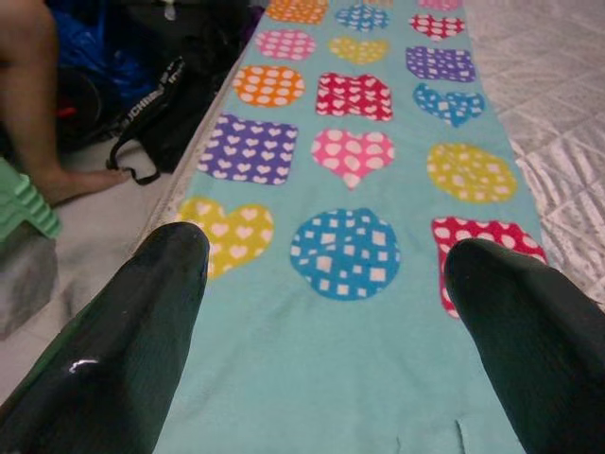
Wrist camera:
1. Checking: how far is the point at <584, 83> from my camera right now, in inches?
Roughly 29.9 inches.
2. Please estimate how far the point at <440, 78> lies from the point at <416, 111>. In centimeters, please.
Roughly 13.5 centimeters.
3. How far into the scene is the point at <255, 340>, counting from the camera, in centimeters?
Roughly 38.1 centimeters.
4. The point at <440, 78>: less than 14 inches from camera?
No.
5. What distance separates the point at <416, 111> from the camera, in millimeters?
Roughly 663 millimeters.
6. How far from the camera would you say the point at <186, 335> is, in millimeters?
Roughly 87 millimeters.
